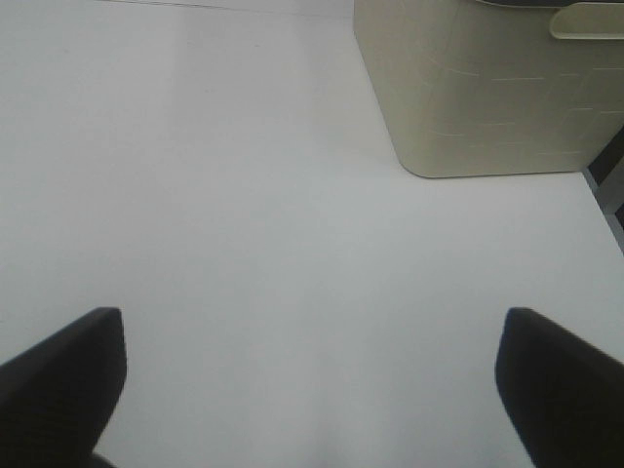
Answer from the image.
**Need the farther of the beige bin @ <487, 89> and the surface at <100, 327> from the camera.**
beige bin @ <487, 89>

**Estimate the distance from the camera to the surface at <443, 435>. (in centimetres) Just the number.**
33.6

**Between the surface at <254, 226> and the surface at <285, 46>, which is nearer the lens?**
surface at <254, 226>

